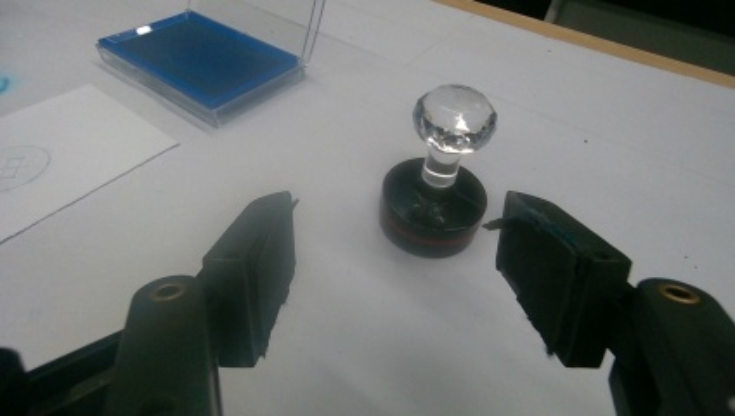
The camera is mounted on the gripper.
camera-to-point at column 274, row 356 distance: 5.9 inches.
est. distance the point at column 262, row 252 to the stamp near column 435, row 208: 4.6 inches.
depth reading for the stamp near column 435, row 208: 7.1 inches.
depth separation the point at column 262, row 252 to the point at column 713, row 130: 8.6 inches.
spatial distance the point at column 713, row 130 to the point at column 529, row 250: 12.6 inches.
